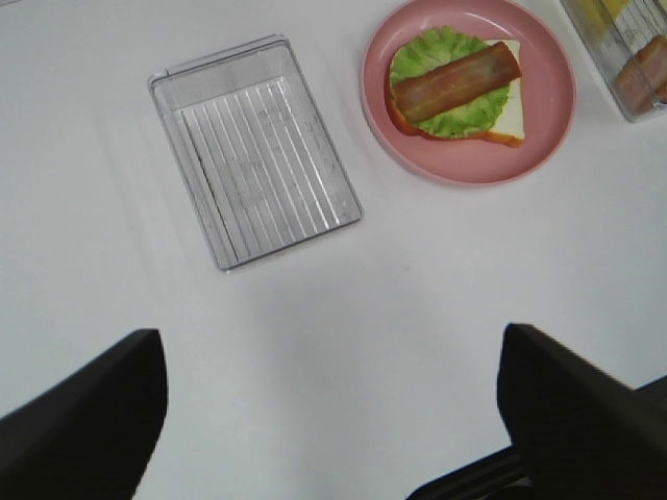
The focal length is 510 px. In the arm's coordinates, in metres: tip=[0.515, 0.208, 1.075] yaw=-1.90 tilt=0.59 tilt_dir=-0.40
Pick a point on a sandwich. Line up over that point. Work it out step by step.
Sandwich: at (452, 83)
Where the gripper would land: (304, 348)
Error right in the picture ≈ 0.137 m
Error up in the picture ≈ 0.250 m
Picture right, in the arm's axes = (cos(yaw), sin(yaw)) = (cos(-1.90), sin(-1.90)) = (-0.323, -0.946)
Picture up, in the arm's axes = (-sin(yaw), cos(yaw)) = (0.946, -0.323)
Move = error right * picture right + error up * picture up = 0.137 * (-0.323, -0.946) + 0.250 * (0.946, -0.323) = (0.192, -0.210) m
New position = tip + move = (0.515, 0.208) + (0.192, -0.210) = (0.707, -0.002) m
Length of the move = sqrt(0.192^2 + (-0.210)^2) = 0.285 m
Lined up already (within 0.02 m)? 0.285 >= 0.02, so no
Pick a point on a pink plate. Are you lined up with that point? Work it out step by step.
Pink plate: at (469, 161)
Where the gripper would land: (304, 348)
Error right in the picture ≈ 0.158 m
Error up in the picture ≈ 0.180 m
Picture right, in the arm's axes = (cos(yaw), sin(yaw)) = (cos(-1.90), sin(-1.90)) = (-0.323, -0.946)
Picture up, in the arm's axes = (-sin(yaw), cos(yaw)) = (0.946, -0.323)
Move = error right * picture right + error up * picture up = 0.158 * (-0.323, -0.946) + 0.180 * (0.946, -0.323) = (0.119, -0.208) m
New position = tip + move = (0.515, 0.208) + (0.119, -0.208) = (0.634, 0.000) m
Length of the move = sqrt(0.119^2 + (-0.208)^2) = 0.240 m
Lined up (within 0.02 m)? 0.240 >= 0.02, so no
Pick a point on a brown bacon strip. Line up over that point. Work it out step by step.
Brown bacon strip: at (424, 96)
Where the gripper would land: (304, 348)
Error right in the picture ≈ 0.110 m
Error up in the picture ≈ 0.236 m
Picture right, in the arm's axes = (cos(yaw), sin(yaw)) = (cos(-1.90), sin(-1.90)) = (-0.323, -0.946)
Picture up, in the arm's axes = (-sin(yaw), cos(yaw)) = (0.946, -0.323)
Move = error right * picture right + error up * picture up = 0.110 * (-0.323, -0.946) + 0.236 * (0.946, -0.323) = (0.188, -0.180) m
New position = tip + move = (0.515, 0.208) + (0.188, -0.180) = (0.703, 0.028) m
Length of the move = sqrt(0.188^2 + (-0.180)^2) = 0.260 m
Lined up already (within 0.02 m)? 0.260 >= 0.02, so no
